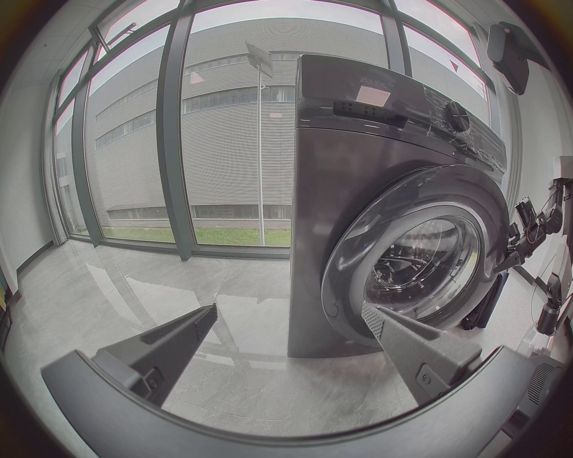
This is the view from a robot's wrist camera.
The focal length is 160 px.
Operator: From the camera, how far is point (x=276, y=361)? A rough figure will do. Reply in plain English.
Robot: The distance between the lens and point (x=276, y=361) is 48 centimetres.
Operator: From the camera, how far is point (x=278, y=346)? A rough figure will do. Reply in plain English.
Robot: The distance between the lens and point (x=278, y=346) is 54 centimetres.
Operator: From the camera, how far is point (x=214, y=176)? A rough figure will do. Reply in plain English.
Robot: The distance between the lens and point (x=214, y=176) is 95 centimetres.
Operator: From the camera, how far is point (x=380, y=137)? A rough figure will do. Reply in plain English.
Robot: The distance between the lens and point (x=380, y=137) is 19 centimetres.
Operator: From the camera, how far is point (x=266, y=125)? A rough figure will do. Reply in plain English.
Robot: The distance between the lens and point (x=266, y=125) is 81 centimetres.
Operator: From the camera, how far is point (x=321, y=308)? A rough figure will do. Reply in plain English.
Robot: The distance between the lens and point (x=321, y=308) is 34 centimetres.
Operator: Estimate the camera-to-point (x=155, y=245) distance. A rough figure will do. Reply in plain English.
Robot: From where the picture was taken, point (x=155, y=245) is about 112 centimetres away.
